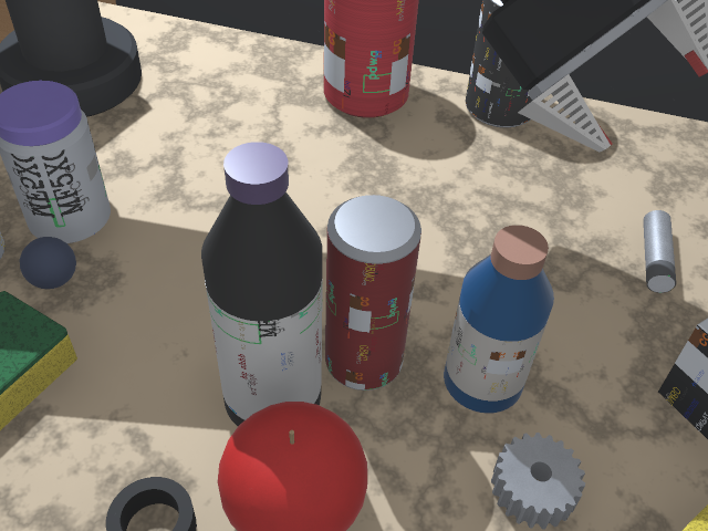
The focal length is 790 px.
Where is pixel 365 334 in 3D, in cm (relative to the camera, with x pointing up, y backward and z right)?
(-4.2, -47.8, 0.7)

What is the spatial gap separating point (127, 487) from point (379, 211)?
8.39 inches

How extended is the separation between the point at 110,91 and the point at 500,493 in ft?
1.554

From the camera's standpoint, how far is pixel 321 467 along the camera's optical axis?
0.410m

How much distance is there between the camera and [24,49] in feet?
2.249

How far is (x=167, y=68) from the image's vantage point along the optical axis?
76.1 cm

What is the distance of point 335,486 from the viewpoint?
41.1 centimetres

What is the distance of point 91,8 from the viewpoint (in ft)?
2.219

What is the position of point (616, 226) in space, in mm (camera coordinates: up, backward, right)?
(32, -641, 213)

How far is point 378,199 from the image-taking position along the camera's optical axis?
1.498 feet

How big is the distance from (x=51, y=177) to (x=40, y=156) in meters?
0.019

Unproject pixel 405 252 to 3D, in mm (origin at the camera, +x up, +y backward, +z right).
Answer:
(7, -434, 28)

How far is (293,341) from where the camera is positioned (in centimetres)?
43.4

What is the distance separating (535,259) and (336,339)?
136 mm

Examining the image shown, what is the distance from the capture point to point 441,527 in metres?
0.467

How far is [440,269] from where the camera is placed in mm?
603
